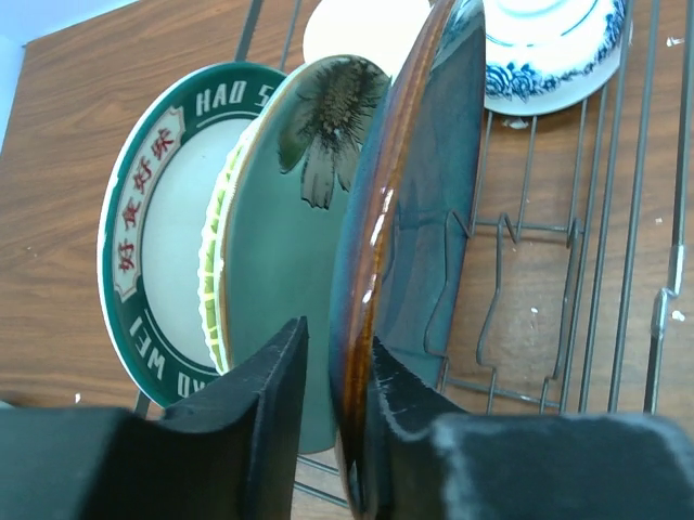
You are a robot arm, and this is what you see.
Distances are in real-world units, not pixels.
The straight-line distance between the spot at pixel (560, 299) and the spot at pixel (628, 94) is 15.5cm.
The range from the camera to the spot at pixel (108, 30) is 54.2cm.
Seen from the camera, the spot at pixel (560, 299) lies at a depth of 28.1cm.
